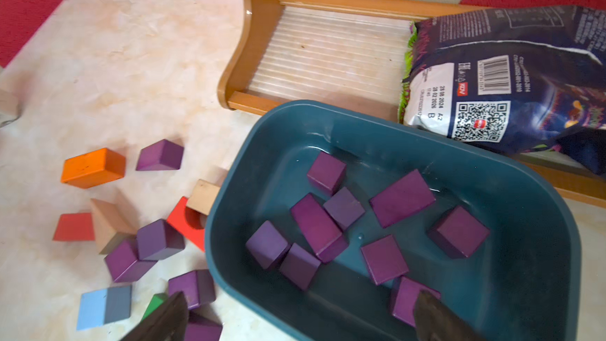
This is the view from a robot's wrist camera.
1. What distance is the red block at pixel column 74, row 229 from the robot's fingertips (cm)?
Approximately 31.6cm.
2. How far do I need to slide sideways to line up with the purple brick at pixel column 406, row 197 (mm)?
94mm to the right, approximately.
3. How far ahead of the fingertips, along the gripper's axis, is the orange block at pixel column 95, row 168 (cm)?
That'd be 18.6cm.
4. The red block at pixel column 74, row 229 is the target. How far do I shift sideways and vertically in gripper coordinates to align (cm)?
Shift 26.3cm to the left and 9.1cm down.
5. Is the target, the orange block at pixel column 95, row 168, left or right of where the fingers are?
Going by the photo, left.
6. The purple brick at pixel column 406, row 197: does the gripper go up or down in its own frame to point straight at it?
Go down.
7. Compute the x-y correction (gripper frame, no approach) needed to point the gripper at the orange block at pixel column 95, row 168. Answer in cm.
Go 24.3cm to the left and 3.4cm down.
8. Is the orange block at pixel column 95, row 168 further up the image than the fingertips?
Yes.
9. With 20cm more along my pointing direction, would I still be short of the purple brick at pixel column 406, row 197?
No
